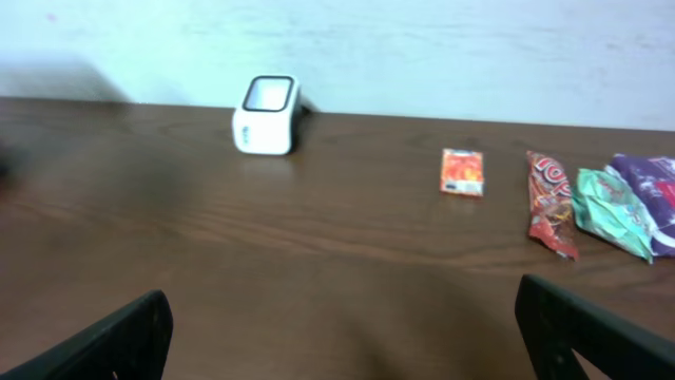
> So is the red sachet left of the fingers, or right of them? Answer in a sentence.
Measured against the claw, the red sachet lies right.
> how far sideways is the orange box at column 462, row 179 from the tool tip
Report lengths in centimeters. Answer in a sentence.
With respect to the gripper tips, the lateral displacement of the orange box is 15.9 centimeters to the right.
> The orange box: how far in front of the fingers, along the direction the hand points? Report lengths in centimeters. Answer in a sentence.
Along the gripper's pointing direction, the orange box lies ahead of the fingertips by 32.5 centimeters.
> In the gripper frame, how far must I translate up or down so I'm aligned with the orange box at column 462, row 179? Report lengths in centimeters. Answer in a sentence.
In the gripper's own frame, the vertical correction needed to align with the orange box at column 462, row 179 is 9.8 centimeters down.
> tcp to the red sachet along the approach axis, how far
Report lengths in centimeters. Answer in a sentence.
The approach-axis offset between the TCP and the red sachet is 23.8 centimeters.
